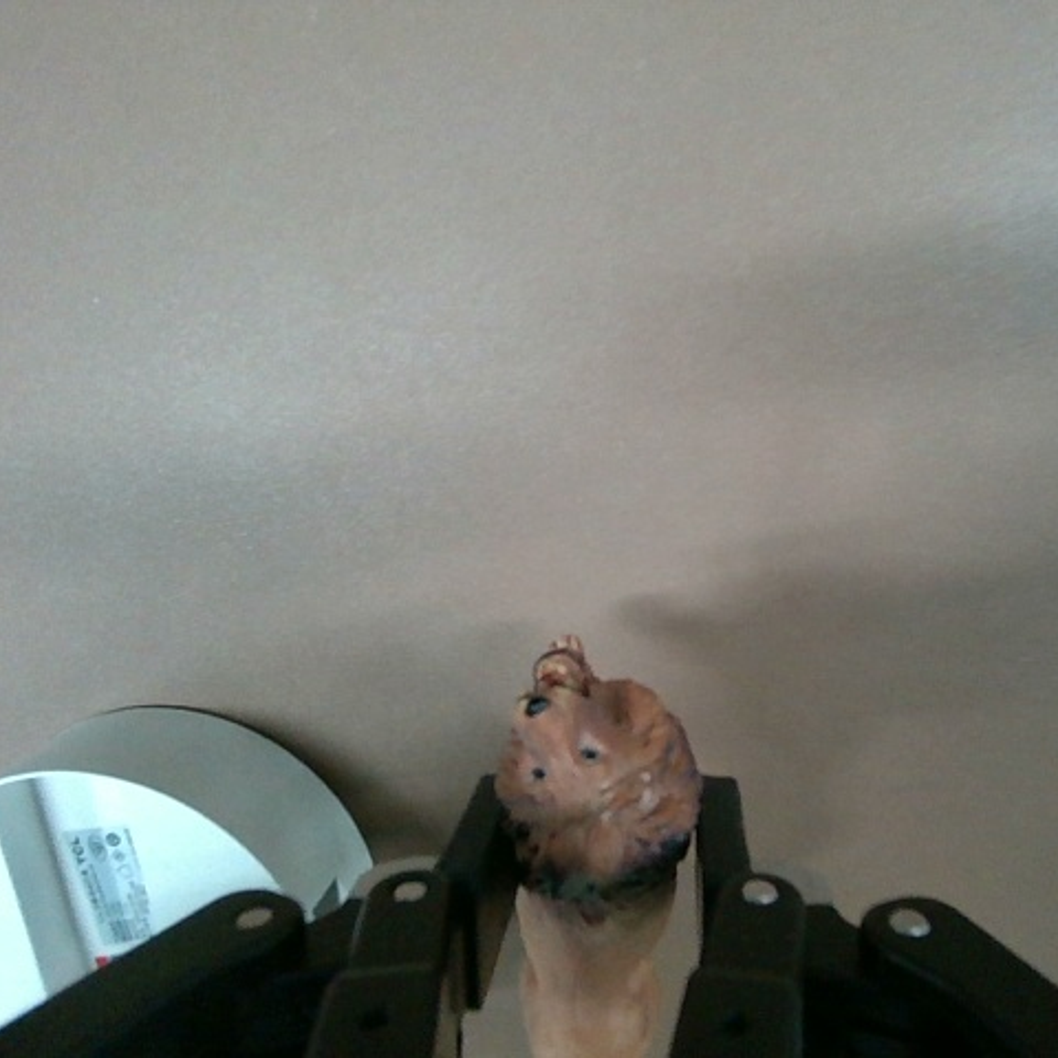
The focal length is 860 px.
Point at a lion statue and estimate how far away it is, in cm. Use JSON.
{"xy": [598, 774], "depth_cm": 12.5}
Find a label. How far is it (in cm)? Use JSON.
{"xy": [111, 887], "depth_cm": 21.3}
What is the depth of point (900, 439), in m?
0.21
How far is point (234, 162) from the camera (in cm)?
20.3
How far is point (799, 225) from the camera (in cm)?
19.7
